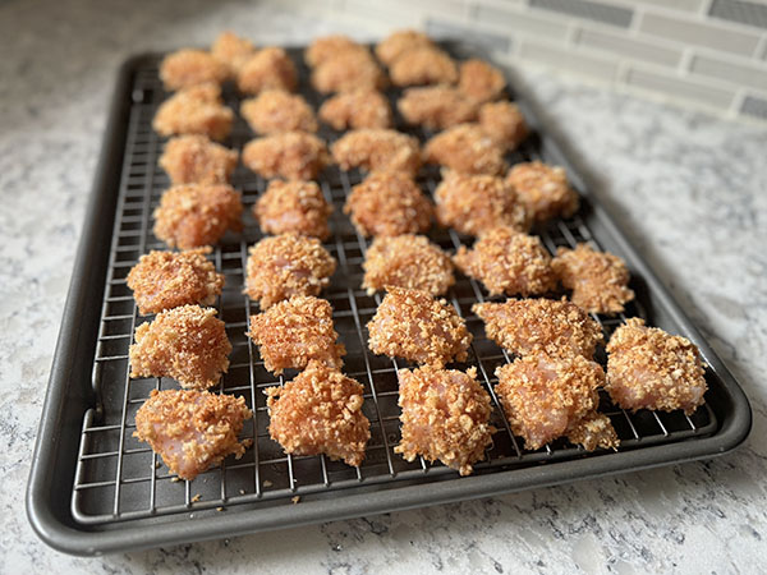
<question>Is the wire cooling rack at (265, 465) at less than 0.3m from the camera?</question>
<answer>no</answer>
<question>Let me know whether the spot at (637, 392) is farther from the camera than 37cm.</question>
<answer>yes</answer>
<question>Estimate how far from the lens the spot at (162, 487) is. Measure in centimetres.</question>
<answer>45.6cm</answer>
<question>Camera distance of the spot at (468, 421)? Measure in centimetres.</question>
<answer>45.3cm</answer>
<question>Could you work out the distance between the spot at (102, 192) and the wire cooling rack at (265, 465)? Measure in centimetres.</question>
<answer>20.1cm</answer>
